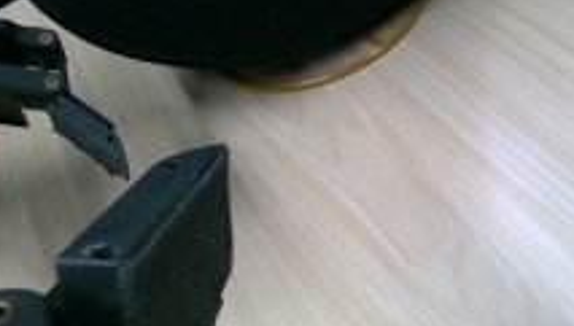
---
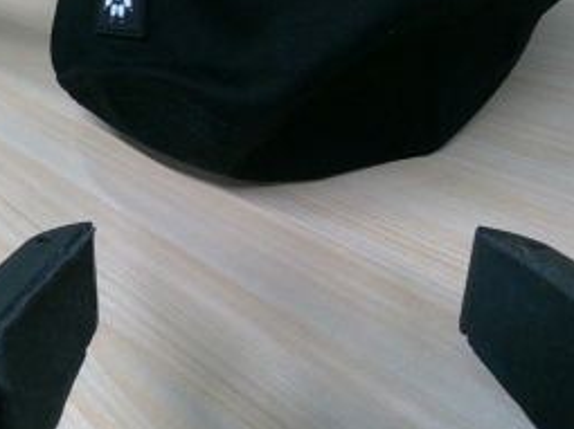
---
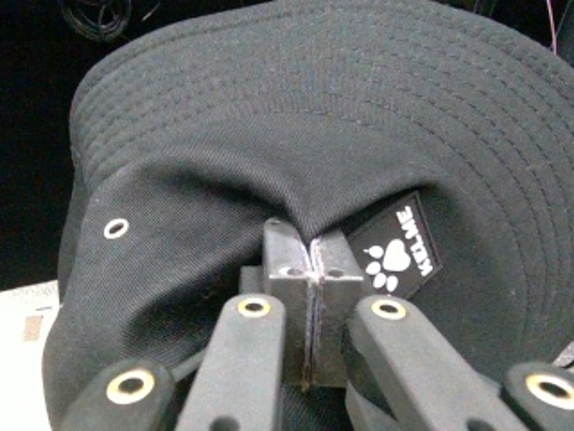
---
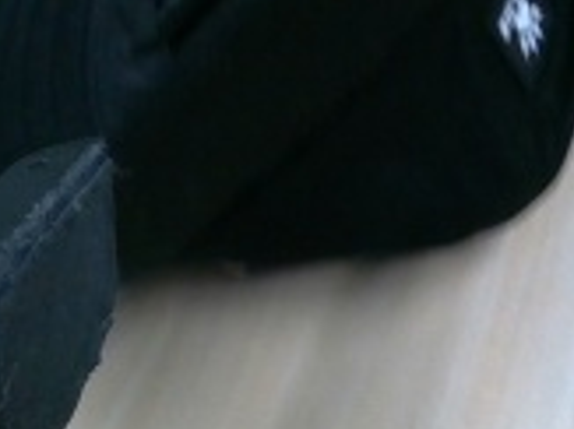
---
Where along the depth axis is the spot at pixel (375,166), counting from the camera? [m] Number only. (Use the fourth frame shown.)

0.205

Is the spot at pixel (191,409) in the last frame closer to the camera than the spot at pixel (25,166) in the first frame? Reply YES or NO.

YES.

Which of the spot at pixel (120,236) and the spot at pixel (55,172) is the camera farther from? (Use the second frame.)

spot at pixel (55,172)

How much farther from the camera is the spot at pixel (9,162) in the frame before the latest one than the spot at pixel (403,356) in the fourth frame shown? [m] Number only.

0.689

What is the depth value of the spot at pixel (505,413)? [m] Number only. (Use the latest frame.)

0.222

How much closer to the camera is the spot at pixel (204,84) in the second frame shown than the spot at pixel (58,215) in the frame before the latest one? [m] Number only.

0.913

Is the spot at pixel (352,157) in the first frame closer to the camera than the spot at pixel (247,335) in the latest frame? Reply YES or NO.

NO.

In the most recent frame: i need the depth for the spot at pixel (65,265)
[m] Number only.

0.083

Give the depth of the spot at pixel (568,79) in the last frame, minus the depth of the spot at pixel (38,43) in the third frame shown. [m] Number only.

-0.557

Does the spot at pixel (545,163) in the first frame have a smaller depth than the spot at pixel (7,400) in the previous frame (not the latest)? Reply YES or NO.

YES.

